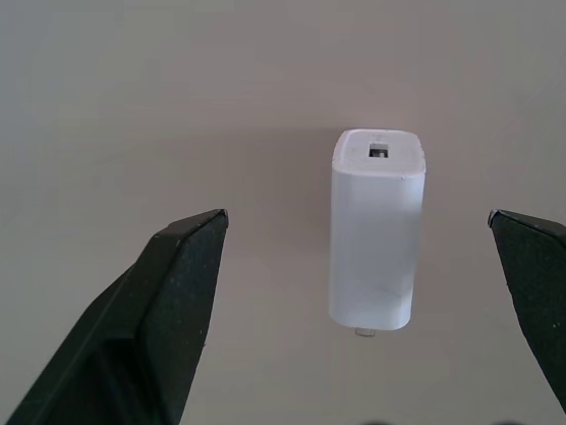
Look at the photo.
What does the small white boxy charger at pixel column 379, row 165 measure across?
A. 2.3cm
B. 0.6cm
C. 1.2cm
A.

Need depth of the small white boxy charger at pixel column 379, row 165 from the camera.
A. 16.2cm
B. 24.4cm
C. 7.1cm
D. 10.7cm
D.

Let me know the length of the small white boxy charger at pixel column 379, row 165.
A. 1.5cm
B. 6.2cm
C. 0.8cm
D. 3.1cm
B.

